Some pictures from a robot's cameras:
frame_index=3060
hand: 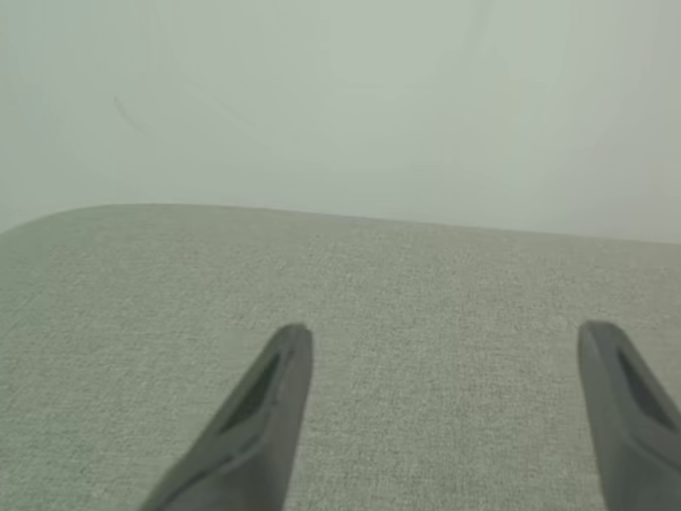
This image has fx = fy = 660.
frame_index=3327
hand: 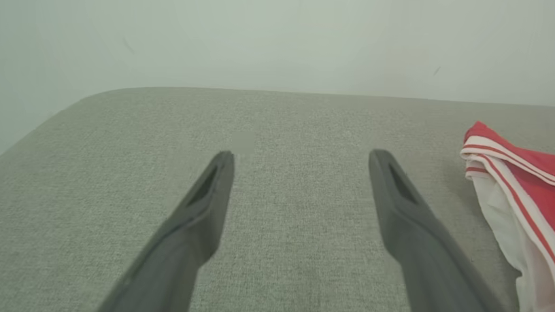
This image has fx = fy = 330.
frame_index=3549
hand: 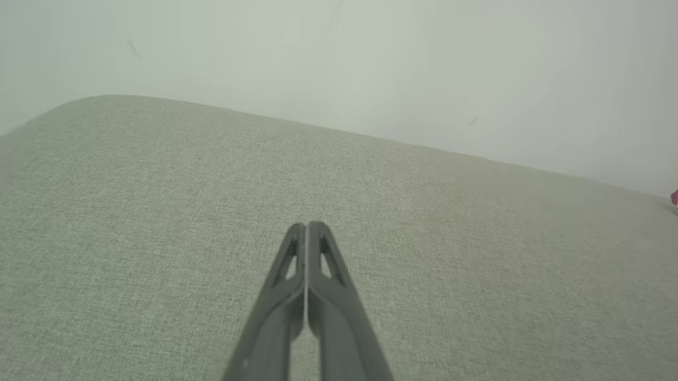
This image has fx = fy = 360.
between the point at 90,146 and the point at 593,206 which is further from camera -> The point at 593,206 lies farther out.
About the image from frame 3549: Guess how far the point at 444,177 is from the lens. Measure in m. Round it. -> It's 0.39 metres away.
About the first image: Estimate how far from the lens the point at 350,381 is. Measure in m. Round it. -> Its depth is about 0.29 metres.
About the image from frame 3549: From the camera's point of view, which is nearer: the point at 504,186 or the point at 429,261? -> The point at 429,261, by the look of it.
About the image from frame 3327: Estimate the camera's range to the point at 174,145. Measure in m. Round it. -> I'd estimate 0.35 metres.
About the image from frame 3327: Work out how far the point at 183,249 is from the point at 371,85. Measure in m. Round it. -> My estimate is 0.62 metres.
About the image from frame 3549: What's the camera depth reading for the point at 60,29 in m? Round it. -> 0.53 metres or so.
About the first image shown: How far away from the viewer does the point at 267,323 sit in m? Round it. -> I'd say 0.34 metres.
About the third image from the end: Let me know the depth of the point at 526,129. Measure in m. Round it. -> About 0.58 metres.
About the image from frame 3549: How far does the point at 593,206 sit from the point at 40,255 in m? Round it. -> 0.52 metres
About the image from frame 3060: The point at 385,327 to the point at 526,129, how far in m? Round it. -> Just about 0.33 metres.
